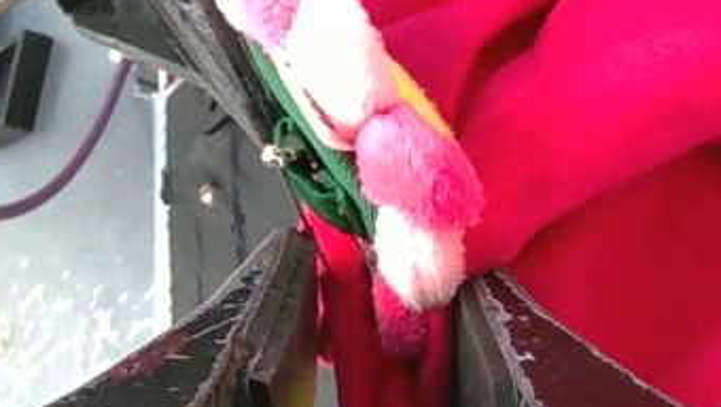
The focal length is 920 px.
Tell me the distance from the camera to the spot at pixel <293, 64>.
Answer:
0.112 meters
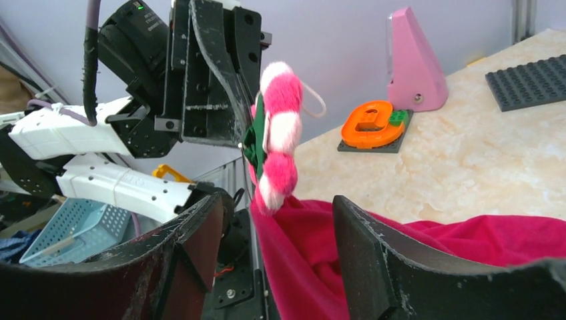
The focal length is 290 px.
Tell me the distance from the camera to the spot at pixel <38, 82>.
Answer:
0.605 meters
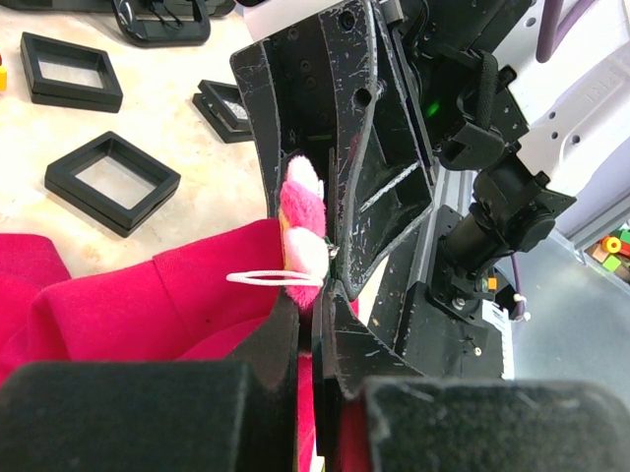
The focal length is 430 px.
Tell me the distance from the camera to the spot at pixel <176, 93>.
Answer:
0.458 meters
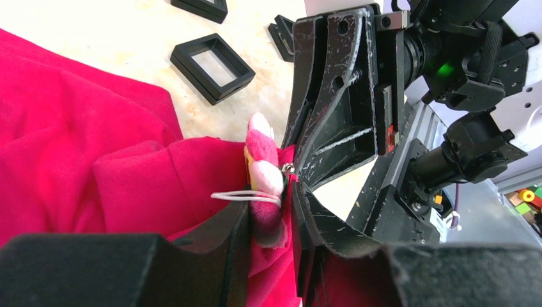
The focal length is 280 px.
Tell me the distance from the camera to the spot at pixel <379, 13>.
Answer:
0.172 meters
